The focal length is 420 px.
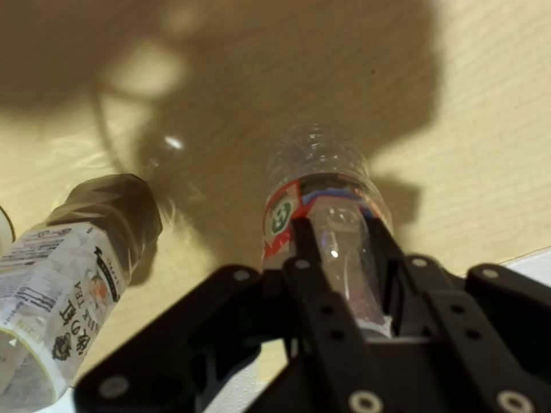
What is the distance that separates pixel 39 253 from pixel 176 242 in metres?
0.14

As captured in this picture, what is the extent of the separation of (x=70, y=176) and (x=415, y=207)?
0.27m

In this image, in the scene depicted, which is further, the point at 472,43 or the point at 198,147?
the point at 198,147

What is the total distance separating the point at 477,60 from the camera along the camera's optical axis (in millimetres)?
273

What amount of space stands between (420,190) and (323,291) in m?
0.23

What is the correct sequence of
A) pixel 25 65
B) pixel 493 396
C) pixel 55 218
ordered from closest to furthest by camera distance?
pixel 493 396 → pixel 55 218 → pixel 25 65

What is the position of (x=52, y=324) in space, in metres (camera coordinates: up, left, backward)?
(-0.054, 0.102, -0.190)

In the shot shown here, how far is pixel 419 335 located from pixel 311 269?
1.34 inches

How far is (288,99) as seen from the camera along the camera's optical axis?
290 mm

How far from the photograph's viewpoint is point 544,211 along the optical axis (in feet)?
1.05

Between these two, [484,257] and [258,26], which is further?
[484,257]

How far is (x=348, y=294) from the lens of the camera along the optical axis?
0.492ft

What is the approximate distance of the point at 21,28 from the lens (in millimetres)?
277

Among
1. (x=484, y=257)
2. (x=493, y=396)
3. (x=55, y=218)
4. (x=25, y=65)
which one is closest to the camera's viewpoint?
(x=493, y=396)

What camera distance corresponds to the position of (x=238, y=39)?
0.27 meters

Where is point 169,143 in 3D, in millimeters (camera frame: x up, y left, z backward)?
(47, 78, -308)

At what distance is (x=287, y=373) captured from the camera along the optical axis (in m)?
0.09

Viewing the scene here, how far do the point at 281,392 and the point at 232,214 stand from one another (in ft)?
0.84

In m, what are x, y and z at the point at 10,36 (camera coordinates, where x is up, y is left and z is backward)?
(0.115, 0.178, -0.279)

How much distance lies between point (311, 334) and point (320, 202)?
99 millimetres

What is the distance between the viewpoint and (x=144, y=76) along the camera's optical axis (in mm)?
287

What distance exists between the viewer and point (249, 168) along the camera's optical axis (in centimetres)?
31.5

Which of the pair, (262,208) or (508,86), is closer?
(508,86)
